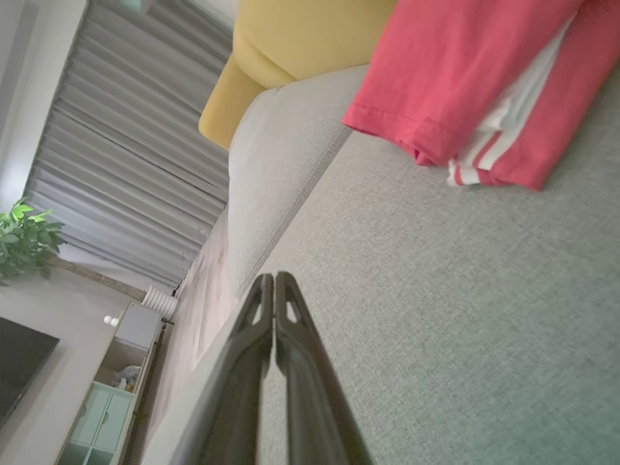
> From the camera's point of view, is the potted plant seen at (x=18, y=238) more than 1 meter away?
Yes.
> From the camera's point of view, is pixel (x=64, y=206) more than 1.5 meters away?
Yes.
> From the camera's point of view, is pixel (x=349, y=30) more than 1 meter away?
No.
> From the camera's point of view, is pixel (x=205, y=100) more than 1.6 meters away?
Yes.
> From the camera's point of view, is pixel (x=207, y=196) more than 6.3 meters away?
No.
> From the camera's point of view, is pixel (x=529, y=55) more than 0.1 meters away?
Yes.
